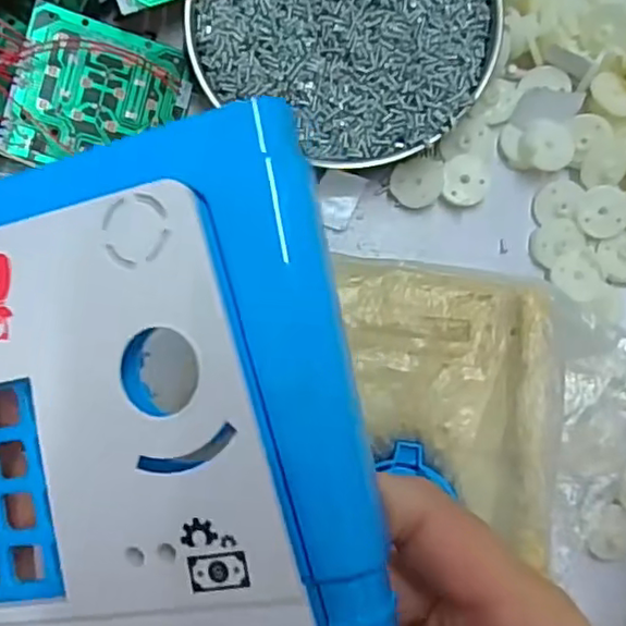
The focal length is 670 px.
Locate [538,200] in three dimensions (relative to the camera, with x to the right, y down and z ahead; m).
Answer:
(0.102, -0.051, 0.307)

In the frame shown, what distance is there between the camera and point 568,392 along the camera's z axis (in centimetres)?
27.8

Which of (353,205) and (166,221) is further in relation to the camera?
(353,205)

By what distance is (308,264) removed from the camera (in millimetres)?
170

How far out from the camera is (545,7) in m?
0.298

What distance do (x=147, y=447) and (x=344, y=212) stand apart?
0.175 metres

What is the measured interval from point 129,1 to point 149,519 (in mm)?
221

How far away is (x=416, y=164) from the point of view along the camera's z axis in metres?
0.305

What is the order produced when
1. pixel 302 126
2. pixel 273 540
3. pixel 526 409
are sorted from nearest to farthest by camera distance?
1. pixel 273 540
2. pixel 526 409
3. pixel 302 126

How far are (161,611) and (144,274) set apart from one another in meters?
0.079

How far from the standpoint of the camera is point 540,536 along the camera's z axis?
0.255 meters

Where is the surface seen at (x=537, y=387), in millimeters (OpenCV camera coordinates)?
(86, 28, 263)

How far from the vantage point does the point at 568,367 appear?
27.9 cm

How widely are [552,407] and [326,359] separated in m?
0.132

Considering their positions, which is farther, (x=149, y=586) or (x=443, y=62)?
(x=443, y=62)

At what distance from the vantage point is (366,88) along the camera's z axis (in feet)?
0.947

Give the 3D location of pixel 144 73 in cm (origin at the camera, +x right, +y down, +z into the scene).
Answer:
(-7.6, -10.8, 29.3)

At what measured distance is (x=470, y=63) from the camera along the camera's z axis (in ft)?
0.946

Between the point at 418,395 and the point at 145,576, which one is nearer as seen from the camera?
the point at 145,576

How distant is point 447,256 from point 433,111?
2.61 inches

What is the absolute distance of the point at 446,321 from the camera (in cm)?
27.7

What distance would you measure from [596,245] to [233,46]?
18.5cm

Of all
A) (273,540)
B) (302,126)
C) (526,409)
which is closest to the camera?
(273,540)
